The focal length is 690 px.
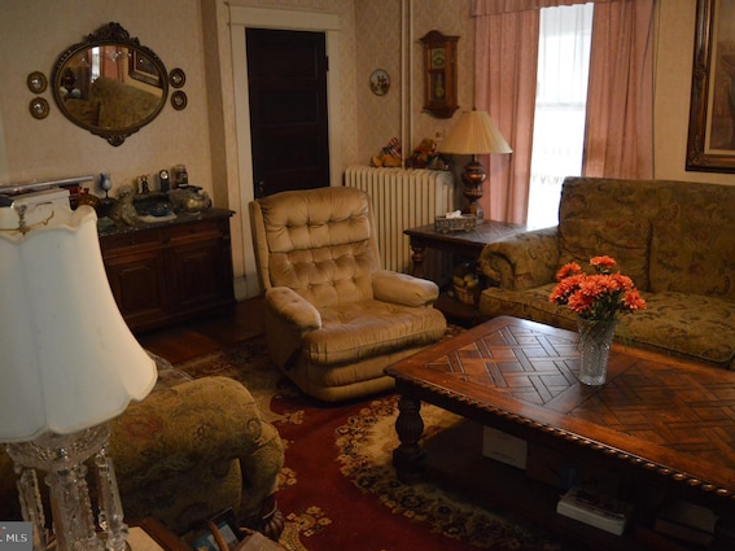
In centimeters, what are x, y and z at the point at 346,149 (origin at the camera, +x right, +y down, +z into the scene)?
(-17, -104, 572)

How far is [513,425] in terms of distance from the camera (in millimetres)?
2363

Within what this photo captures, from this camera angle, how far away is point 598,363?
252 cm

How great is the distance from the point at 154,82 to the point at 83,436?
3805mm

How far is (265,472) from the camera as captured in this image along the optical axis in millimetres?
2228

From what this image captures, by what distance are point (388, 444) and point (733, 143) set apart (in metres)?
2.50

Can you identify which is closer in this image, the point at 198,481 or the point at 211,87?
the point at 198,481

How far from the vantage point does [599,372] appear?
8.32 ft

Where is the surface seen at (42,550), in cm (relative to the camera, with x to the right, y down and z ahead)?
(-64, 54, 135)

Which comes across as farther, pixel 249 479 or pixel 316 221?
pixel 316 221

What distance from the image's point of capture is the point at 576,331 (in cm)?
338

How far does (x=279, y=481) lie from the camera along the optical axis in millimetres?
2853

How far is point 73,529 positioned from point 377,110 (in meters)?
4.61

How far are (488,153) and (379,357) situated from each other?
1.74 meters

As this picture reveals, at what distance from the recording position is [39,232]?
109cm

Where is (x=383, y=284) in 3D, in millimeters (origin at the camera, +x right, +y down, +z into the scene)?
(88, 52, 3927)

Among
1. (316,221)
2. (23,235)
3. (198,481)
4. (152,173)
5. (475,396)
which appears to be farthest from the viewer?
(152,173)

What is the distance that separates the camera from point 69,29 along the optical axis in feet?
13.8

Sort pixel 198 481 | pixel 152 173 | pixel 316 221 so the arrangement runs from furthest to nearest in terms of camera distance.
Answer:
pixel 152 173
pixel 316 221
pixel 198 481

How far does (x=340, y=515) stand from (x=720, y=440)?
1343 mm

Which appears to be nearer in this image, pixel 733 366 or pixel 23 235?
pixel 23 235

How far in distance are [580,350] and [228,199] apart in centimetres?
307

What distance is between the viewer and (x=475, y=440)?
2940mm
